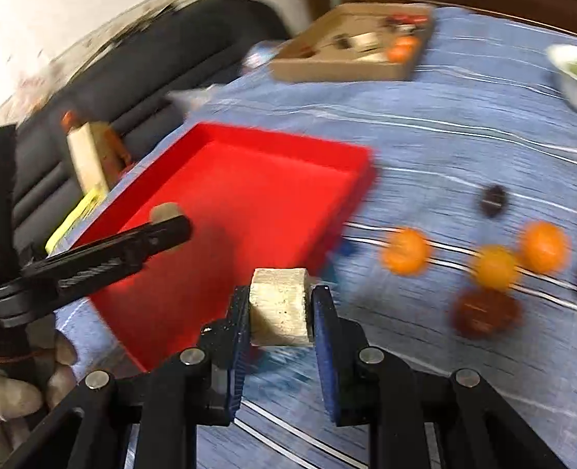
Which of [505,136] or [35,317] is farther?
[505,136]

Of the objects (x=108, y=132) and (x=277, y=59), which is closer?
(x=277, y=59)

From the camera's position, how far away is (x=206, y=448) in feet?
0.533

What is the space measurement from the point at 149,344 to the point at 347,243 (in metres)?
0.172

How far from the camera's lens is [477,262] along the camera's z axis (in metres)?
0.168

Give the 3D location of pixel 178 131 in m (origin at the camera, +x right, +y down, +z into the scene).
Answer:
(-0.160, -0.148, 0.422)

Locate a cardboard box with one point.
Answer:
[355,50]

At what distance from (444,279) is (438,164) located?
11.3cm

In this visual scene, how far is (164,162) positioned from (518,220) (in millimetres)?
359

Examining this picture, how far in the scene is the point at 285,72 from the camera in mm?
406

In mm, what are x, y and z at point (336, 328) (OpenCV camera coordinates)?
(15, 29, 94)

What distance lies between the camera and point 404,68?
329mm

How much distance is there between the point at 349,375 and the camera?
0.076 meters

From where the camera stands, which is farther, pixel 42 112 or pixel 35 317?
pixel 42 112

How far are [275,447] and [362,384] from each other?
0.398 feet

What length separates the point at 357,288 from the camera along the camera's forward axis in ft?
0.679

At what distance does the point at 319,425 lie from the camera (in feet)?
0.517

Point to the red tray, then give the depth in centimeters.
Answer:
(283, 169), 30.4 centimeters

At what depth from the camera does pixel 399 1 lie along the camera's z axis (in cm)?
75.9
